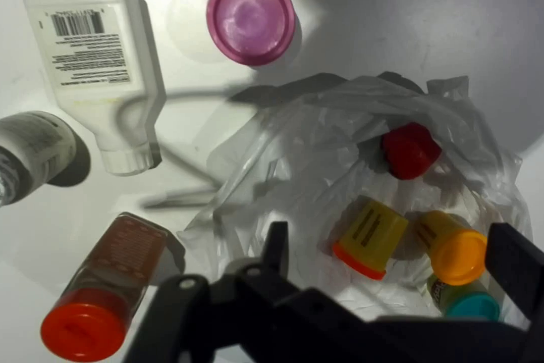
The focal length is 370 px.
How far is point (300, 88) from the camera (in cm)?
28.7
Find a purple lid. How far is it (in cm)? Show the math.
Position in the image: (251, 24)
Edge pixels: (210, 32), (293, 32)
Span in the image = 293 − 210 = 83 px
Actual span ≈ 4.9 cm
Depth = focal length × actual span ÷ span in the image = 370 × 4.9 ÷ 83 = 21.8 cm
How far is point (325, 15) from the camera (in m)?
0.27
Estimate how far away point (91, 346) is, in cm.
21.6
